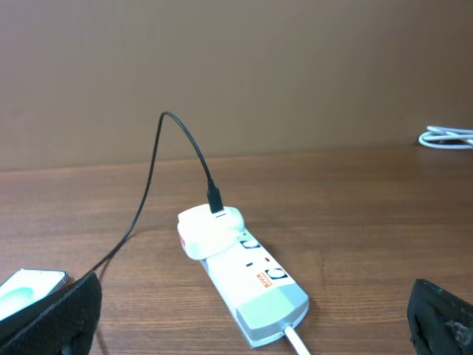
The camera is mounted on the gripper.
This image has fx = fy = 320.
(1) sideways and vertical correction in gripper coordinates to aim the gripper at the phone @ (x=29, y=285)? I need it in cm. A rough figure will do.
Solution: Left 25 centimeters; down 18 centimeters.
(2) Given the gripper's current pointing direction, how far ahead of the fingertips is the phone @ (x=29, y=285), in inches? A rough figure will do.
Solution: ~7 inches.
